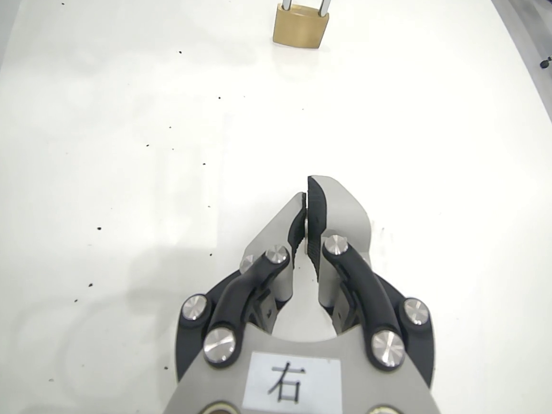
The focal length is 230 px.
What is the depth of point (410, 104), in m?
0.230
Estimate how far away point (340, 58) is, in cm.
22.4
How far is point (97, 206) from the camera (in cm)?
14.1
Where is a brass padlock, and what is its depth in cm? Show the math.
Pixel: (300, 26)
Opposite edges: (280, 3), (327, 11)
Span in pixels = √((327 - 280)² + (11 - 3)²) = 48 px
Physical span ≈ 4.0 cm
Distance = focal length × physical span / span in pixels = 230 × 4.0 / 48 = 19.2 cm
